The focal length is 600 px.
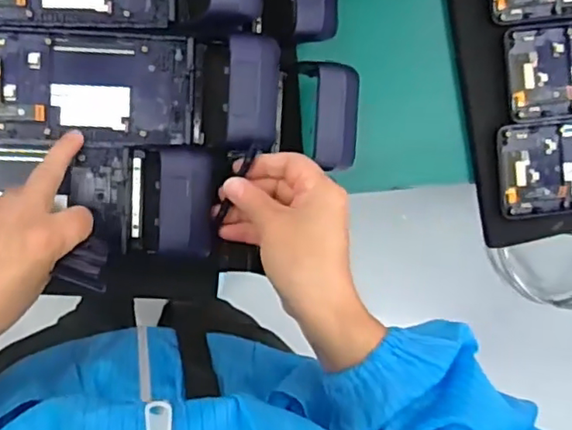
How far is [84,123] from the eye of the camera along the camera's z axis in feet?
1.40

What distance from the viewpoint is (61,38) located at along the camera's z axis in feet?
1.37

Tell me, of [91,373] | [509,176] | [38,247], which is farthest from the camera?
[509,176]

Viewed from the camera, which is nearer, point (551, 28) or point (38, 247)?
point (38, 247)

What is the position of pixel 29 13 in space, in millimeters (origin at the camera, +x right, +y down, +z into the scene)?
(-185, -145, 412)

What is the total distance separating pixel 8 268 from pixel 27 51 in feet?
0.55

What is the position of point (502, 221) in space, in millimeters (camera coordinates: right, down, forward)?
(187, 6, 545)

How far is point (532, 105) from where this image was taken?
0.54m

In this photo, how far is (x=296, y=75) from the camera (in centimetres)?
48.5

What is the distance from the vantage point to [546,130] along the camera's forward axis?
1.794 ft

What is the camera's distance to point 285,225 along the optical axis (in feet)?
1.21

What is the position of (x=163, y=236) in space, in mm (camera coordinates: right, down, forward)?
(-84, 14, 398)

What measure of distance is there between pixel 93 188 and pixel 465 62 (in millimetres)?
329

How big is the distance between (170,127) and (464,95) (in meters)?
0.26

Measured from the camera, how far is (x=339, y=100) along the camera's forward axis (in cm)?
44.4

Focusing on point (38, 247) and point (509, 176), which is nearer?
point (38, 247)

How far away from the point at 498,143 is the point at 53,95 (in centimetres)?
37.1

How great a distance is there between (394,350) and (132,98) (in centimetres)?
25.4

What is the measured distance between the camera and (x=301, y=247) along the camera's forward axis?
0.36m

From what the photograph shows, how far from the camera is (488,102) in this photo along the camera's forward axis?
20.96 inches

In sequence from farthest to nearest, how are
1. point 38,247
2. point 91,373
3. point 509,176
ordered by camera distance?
point 509,176 > point 91,373 > point 38,247

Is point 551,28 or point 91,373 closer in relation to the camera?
point 91,373

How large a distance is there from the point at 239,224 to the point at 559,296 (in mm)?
1272
